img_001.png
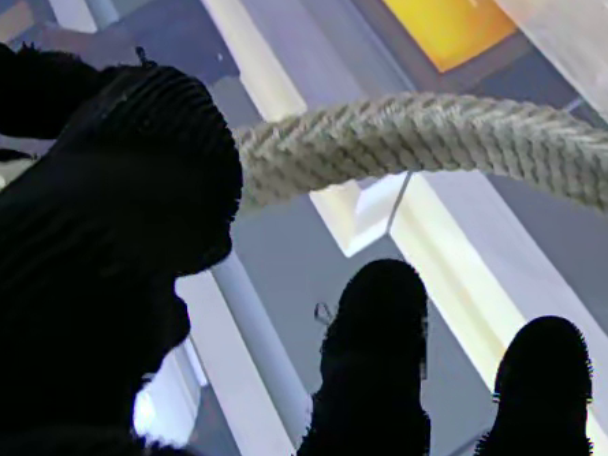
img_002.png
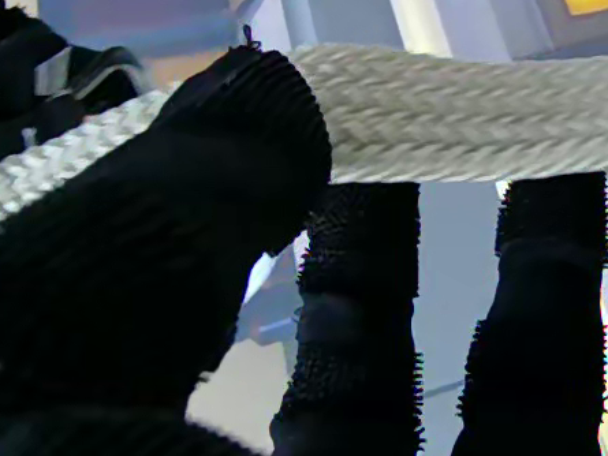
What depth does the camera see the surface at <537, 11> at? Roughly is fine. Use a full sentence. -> Looking through the camera, the surface at <537, 11> is about 491 mm away.
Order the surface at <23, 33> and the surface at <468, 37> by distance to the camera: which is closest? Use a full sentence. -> Between the surface at <23, 33> and the surface at <468, 37>, the one more in the foreground is the surface at <23, 33>.
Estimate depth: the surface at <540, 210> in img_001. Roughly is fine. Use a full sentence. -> In camera coordinates, the surface at <540, 210> in img_001 has a depth of 440 mm.
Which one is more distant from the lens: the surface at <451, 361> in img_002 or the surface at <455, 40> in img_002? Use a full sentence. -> Checking the surface at <451, 361> in img_002 against the surface at <455, 40> in img_002, the farther from the camera turns out to be the surface at <455, 40> in img_002.
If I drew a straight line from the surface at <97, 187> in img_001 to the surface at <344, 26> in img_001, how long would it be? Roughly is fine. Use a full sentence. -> The Euclidean distance from the surface at <97, 187> in img_001 to the surface at <344, 26> in img_001 measures 492 mm.
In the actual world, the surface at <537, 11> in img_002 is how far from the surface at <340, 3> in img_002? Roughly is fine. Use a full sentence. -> The surface at <340, 3> in img_002 lies at a distance from the surface at <537, 11> in img_002 of about 141 mm.
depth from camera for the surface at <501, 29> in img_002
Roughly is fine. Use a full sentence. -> The scene depth at the surface at <501, 29> in img_002 is 493 mm.
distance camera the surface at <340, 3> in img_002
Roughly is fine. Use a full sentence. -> The distance from the camera to the surface at <340, 3> in img_002 is 536 mm.
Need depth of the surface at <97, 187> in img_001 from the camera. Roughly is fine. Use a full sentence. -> In camera coordinates, the surface at <97, 187> in img_001 has a depth of 78 mm.
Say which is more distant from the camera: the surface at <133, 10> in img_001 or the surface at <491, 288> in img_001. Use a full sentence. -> Looking at the surface at <133, 10> in img_001 and the surface at <491, 288> in img_001, the one further back is the surface at <133, 10> in img_001.
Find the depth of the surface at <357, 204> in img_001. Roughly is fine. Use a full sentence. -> In camera coordinates, the surface at <357, 204> in img_001 has a depth of 485 mm.
